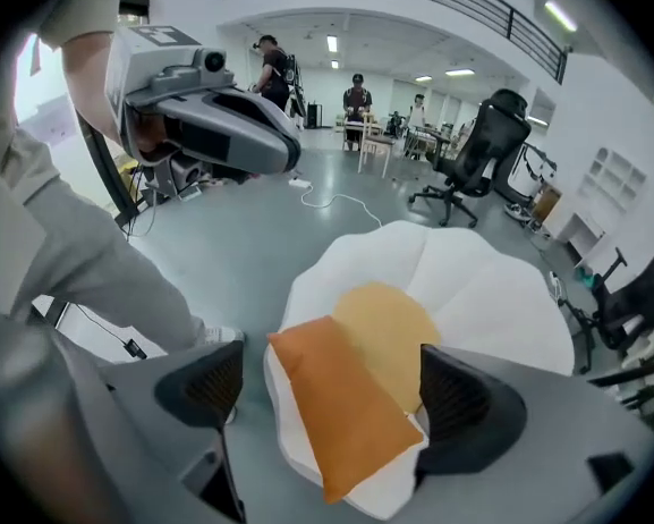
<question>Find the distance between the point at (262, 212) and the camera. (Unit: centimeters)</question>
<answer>128.7 centimeters</answer>
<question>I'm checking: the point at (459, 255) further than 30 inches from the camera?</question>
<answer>no</answer>
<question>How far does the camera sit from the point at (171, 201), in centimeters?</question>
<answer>147.7 centimeters</answer>
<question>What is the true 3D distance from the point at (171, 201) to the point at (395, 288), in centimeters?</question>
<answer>231.3 centimeters</answer>
